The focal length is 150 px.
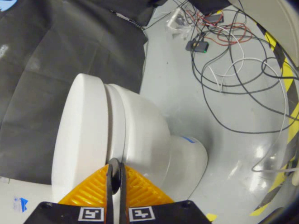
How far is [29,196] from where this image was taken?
269 mm

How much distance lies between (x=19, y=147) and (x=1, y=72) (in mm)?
417

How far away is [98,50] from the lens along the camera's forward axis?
757mm

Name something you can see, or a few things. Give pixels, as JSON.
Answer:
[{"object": "yellow-and-black striped strip", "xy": [288, 70]}, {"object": "toilet lid", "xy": [79, 131]}, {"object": "cistern", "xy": [7, 206]}]

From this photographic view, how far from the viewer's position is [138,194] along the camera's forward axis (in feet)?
0.302

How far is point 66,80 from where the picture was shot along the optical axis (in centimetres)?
63.2

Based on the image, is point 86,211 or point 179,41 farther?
point 179,41

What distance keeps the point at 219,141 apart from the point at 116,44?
33.03 inches

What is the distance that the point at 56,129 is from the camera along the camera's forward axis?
58.7cm

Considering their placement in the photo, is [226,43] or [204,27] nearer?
[226,43]

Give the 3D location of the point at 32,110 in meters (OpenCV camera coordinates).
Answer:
(-0.519, -0.007, 0.509)

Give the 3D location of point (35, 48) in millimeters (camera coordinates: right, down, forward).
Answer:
(-548, -375, 509)

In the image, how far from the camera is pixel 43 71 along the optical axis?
54.7 cm

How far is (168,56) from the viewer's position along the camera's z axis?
728 mm

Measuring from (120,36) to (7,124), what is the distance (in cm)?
90.0

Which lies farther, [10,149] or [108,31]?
[108,31]

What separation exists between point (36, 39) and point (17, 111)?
1.456 feet

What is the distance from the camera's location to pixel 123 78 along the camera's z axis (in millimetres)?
857
